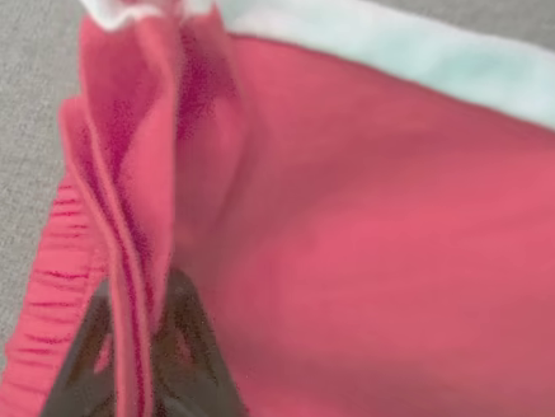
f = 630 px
Estimate depth: the spot at pixel (x=418, y=60). Use cm.
Answer:
16.3 cm.
Estimate depth: the spot at pixel (x=403, y=98). Use cm.
Answer:
15.9 cm.
Estimate depth: the spot at pixel (x=57, y=60). Use cm.
Answer:
21.5 cm.
Estimate depth: the spot at pixel (x=28, y=150). Use cm.
Answer:
20.5 cm.
Estimate depth: the spot at pixel (x=423, y=131). Use cm.
Answer:
15.7 cm.
Estimate depth: the spot at pixel (x=540, y=188). Use cm.
Answer:
15.1 cm.
How far is the spot at pixel (x=526, y=176) from me, looking through this camera? Use cm.
Answer:
15.3 cm.
how far is it the spot at pixel (x=403, y=98) to the spot at pixel (x=526, y=176)
Use cm.
Answer:
3.2 cm.
